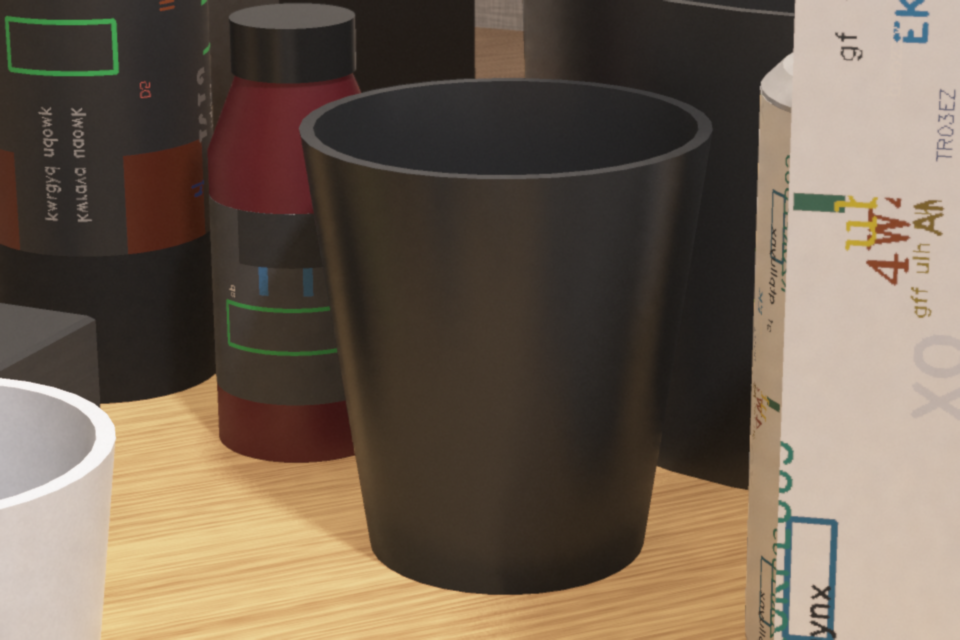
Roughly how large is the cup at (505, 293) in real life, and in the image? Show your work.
Physical size ~ 12.1 cm
Endpoints: (505, 78), (505, 594)
Apparent size = 594 - 78 = 516 px
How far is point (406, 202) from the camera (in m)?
0.515
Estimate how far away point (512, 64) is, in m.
4.094
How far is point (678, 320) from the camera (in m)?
0.552
